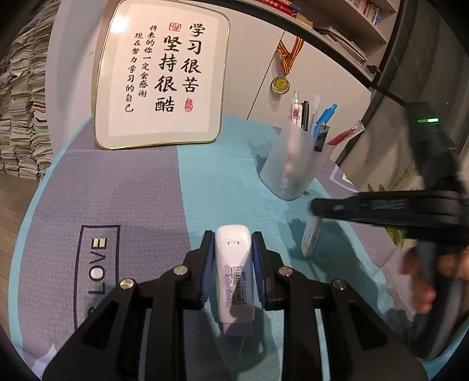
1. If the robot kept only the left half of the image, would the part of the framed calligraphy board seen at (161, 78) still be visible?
yes
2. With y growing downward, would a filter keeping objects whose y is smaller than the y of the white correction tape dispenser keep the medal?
yes
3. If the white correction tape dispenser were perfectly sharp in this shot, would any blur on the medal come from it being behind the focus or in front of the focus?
behind the focus
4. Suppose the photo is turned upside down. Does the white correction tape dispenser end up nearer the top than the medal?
yes
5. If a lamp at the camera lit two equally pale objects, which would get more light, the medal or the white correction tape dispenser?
the white correction tape dispenser
